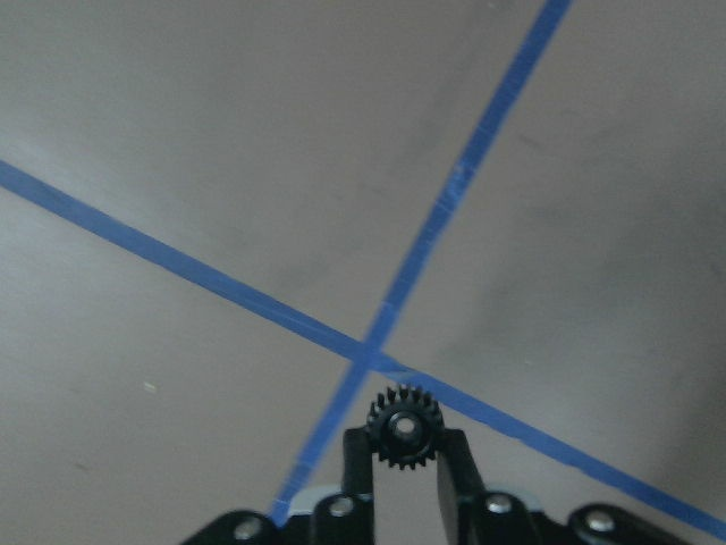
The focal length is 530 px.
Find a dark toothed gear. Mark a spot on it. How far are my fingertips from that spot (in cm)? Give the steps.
Where the fingertips would meet: at (404, 462), depth ≈ 16.0 cm
Dark toothed gear: at (404, 426), depth ≈ 16.4 cm
Forward = object depth − fingertip depth = 16.4 − 16.0 = 0.4 cm
Right of the fingertips ≈ 0.0 cm
Down from the fingertips ≈ -1.0 cm
Straight-line distance = √(forward² + right² + down²) = √(0.4² + 0.0² + (-1.0)²) = 1.1 cm
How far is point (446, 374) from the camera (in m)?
0.253
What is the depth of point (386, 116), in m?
0.227
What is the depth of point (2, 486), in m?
0.249
